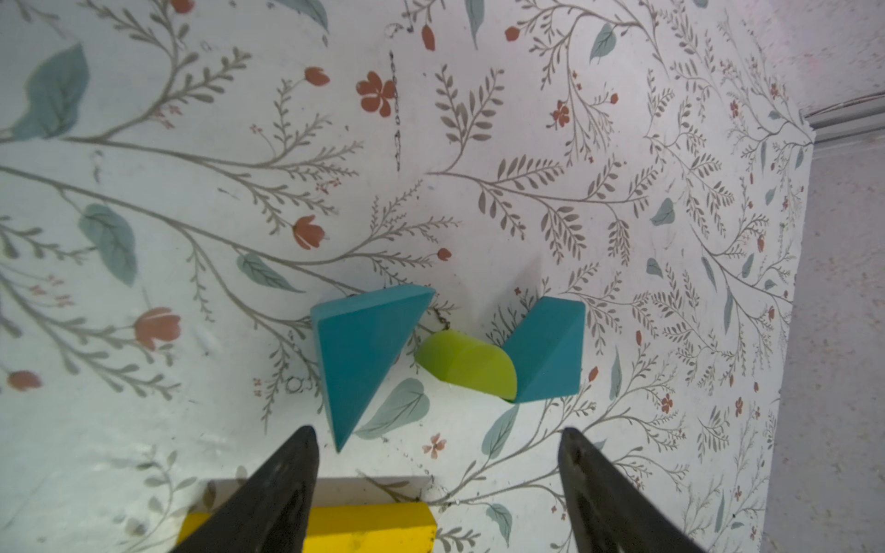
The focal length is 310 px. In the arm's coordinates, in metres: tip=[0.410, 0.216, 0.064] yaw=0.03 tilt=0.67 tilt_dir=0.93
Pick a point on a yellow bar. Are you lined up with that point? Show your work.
Yellow bar: pixel (369, 526)
Going straight down, the gripper lands at: (395, 399)
Gap right in the image ≈ -0.012 m
Gap up in the image ≈ -0.040 m
Image right, in the arm's axes = (cos(yaw), sin(yaw)) = (cos(0.03), sin(0.03)) = (1.000, 0.030)
Image up, in the arm's axes = (-sin(yaw), cos(yaw)) = (-0.030, 1.000)
Move = gap right × image right + gap up × image up = -0.012 × (1.000, 0.030) + (-0.040) × (-0.030, 1.000) = (-0.011, -0.040) m
Goal = tip + move = (0.410, 0.216) + (-0.011, -0.040) = (0.399, 0.176) m
Distance to move = √((-0.011)² + (-0.040)²) = 0.041 m
Lined up (within 0.02 m)? 0.041 ≥ 0.02, so no
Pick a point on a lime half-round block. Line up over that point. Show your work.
Lime half-round block: pixel (466, 365)
Going straight down, the gripper lands at: (395, 399)
Gap right in the image ≈ 0.018 m
Gap up in the image ≈ 0.019 m
Image right, in the arm's axes = (cos(yaw), sin(yaw)) = (cos(0.03), sin(0.03)) = (1.000, 0.030)
Image up, in the arm's axes = (-sin(yaw), cos(yaw)) = (-0.030, 1.000)
Move = gap right × image right + gap up × image up = 0.018 × (1.000, 0.030) + 0.019 × (-0.030, 1.000) = (0.017, 0.020) m
Goal = tip + move = (0.410, 0.216) + (0.017, 0.020) = (0.427, 0.236) m
Distance to move = √(0.017² + 0.020²) = 0.026 m
Lined up before moving (within 0.02 m)? 0.026 ≥ 0.02, so no
